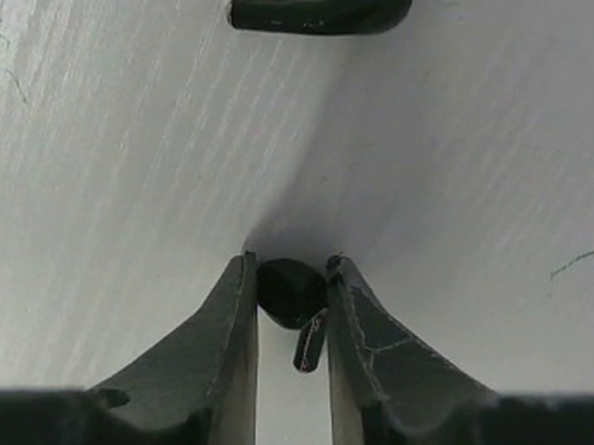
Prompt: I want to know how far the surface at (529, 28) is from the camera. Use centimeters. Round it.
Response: 13 centimetres.

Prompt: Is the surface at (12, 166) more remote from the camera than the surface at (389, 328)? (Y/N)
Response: Y.

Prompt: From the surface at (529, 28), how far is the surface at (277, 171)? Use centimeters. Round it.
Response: 6 centimetres.

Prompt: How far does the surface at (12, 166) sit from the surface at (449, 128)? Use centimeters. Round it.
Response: 9 centimetres.

